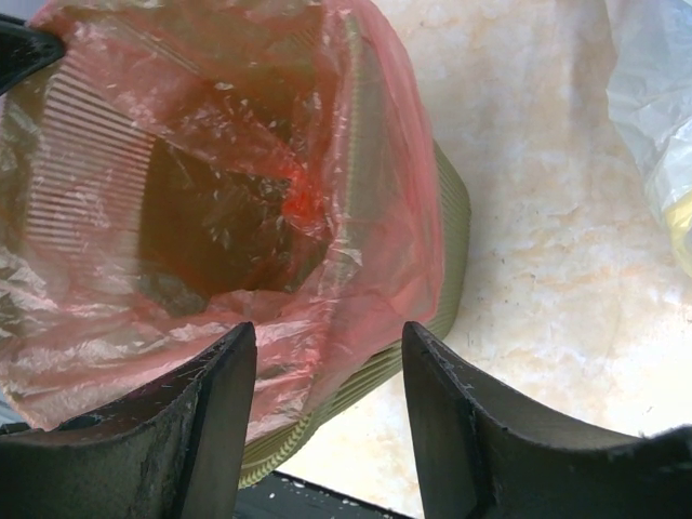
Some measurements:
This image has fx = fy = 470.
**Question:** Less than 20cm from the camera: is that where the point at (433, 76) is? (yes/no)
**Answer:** No.

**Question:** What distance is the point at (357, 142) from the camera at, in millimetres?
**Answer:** 170mm.

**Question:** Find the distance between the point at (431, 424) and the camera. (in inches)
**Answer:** 4.1in.

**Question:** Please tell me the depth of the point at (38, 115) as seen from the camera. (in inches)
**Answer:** 11.3in.

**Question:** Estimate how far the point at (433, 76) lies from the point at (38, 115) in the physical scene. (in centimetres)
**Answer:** 35.3cm.

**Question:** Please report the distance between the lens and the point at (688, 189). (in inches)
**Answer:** 9.7in.

